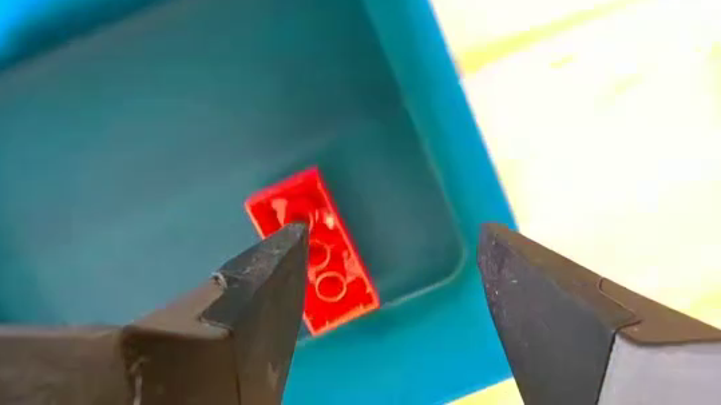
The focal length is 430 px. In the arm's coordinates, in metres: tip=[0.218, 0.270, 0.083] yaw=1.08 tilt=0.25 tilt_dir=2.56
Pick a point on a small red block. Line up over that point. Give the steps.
Small red block: pixel (341, 297)
Going straight down, the gripper lands at: (379, 188)
Gap right in the picture ≈ -0.018 m
Gap up in the picture ≈ -0.043 m
Picture right, in the arm's axes = (cos(yaw), sin(yaw)) = (cos(1.08), sin(1.08)) = (0.471, 0.882)
Picture up, in the arm's axes = (-sin(yaw), cos(yaw)) = (-0.882, 0.471)
Move = gap right × picture right + gap up × picture up = -0.018 × (0.471, 0.882) + (-0.043) × (-0.882, 0.471) = (0.029, -0.036) m
Goal = tip + move = (0.218, 0.270) + (0.029, -0.036) = (0.247, 0.234) m
Distance to move = √(0.029² + (-0.036)²) = 0.046 m
Lined up already (within 0.02 m)? 0.046 ≥ 0.02, so no
